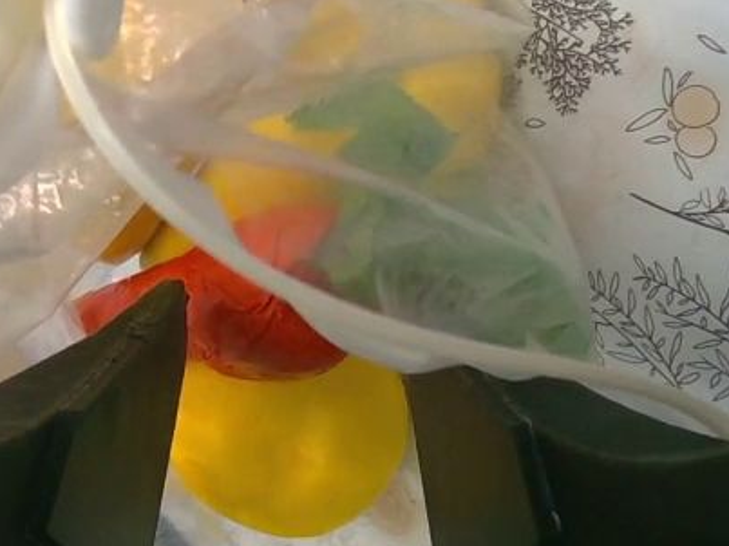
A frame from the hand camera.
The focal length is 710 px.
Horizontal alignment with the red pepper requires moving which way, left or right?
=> left
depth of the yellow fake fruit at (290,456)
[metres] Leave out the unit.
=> 0.196
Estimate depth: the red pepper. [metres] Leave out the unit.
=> 0.163
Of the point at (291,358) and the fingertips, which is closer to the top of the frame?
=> the fingertips
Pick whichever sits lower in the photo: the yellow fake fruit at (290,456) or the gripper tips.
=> the yellow fake fruit at (290,456)
